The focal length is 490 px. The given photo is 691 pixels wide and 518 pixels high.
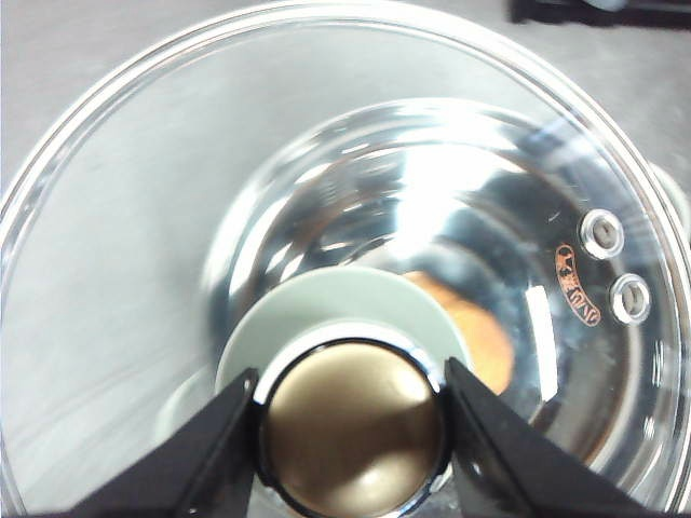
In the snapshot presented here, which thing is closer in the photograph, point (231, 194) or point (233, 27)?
point (233, 27)

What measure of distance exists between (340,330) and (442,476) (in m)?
0.030

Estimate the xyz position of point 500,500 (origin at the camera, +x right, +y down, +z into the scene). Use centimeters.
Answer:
(1.9, 3.3, 6.8)

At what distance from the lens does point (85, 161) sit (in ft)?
1.342

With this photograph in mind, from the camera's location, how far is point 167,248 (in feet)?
1.295

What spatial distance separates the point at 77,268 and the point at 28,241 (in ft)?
0.154

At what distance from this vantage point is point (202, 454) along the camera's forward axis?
0.223ft

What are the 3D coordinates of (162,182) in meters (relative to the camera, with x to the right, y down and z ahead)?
(-0.162, -0.062, 0.406)

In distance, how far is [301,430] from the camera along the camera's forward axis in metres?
0.084

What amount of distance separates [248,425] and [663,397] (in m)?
0.178

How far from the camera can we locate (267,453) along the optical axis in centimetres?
8.2

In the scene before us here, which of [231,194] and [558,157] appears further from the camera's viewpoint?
[231,194]

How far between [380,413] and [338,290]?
3.4cm

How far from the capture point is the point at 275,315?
0.363ft

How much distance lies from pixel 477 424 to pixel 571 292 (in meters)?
0.237

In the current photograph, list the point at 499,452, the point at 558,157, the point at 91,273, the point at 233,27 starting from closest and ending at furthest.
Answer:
the point at 499,452
the point at 233,27
the point at 558,157
the point at 91,273

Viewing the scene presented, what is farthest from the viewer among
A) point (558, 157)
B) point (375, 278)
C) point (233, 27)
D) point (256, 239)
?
point (256, 239)

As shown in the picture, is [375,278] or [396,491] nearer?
[396,491]

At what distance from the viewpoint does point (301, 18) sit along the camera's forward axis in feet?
0.572

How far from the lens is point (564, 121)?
182 mm

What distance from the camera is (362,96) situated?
0.422 meters

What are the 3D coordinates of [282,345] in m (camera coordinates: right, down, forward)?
(-0.017, 0.019, 0.106)

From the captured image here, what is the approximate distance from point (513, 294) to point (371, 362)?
9.97 inches
